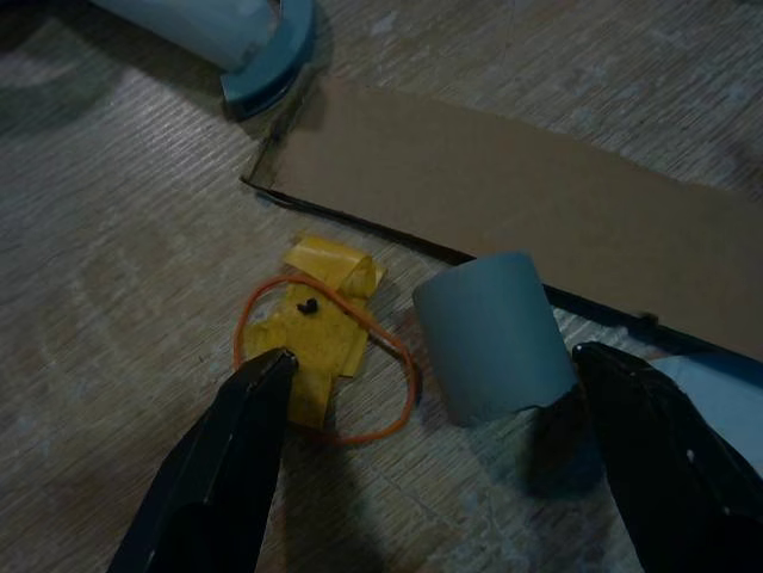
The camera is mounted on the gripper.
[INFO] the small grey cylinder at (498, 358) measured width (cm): 2.8
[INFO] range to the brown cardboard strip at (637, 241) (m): 0.125
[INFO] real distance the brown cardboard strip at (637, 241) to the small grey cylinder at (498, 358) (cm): 5.5
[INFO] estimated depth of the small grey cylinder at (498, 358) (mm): 100
